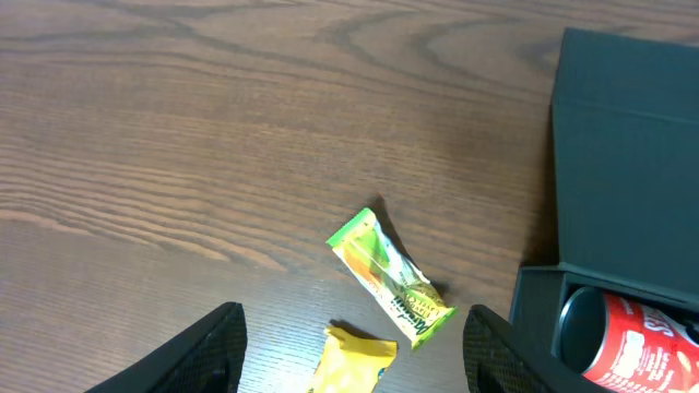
Input: What lateral correction lines the TCP up with the orange-yellow packet @ (x=357, y=358) (inches)? Use signs: + is right.
Output: 0.2
Input: What lateral correction lines the TCP up with the red can @ (x=629, y=348) (inches)? Positive means right.
Output: 7.2
Input: What lateral correction lines the TCP up with the lid @ (x=627, y=80) (inches)? Positive means right.
Output: 10.3
Input: What lateral correction lines the TCP up with the yellow-and-red packet @ (x=387, y=273) (inches)? Positive means right.
Output: 1.2
Input: wrist camera vertical offset from the gripper's centerline to the lid @ (x=627, y=80)
Answer in inches. Count down as positive.
Output: -1.0
Input: Tell me whether the jaws would still fall short of the lid @ (x=627, y=80) once pushed 4.6 inches along their axis.
Output: Yes.
